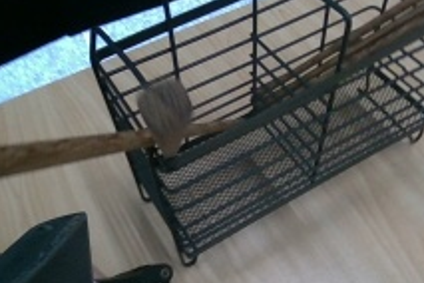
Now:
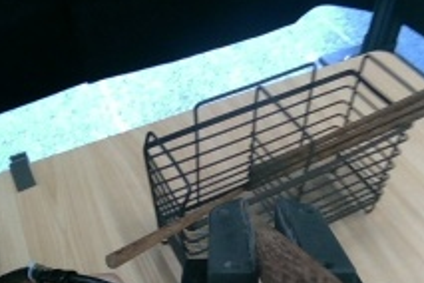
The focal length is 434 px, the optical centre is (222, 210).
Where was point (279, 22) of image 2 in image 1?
out of view
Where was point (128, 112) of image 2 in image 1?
hidden
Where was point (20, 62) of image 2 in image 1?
out of view
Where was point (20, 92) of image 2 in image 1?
out of view
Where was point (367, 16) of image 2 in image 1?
out of view
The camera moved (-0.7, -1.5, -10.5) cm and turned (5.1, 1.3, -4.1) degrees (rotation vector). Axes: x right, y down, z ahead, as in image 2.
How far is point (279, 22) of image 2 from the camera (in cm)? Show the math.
Match in image 1: out of view, so can't triangulate
Depth by eye ≈ 152.1 cm
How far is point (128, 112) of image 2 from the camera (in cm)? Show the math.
Match in image 1: hidden, so can't triangulate
Depth by eye ≈ 153.0 cm
